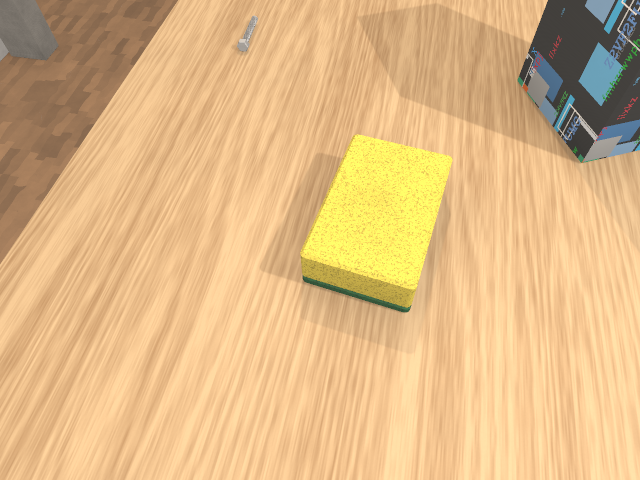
Tell me if the sponge seen at column 376, row 222 is wider than 2 inches. (Y/N)
Y
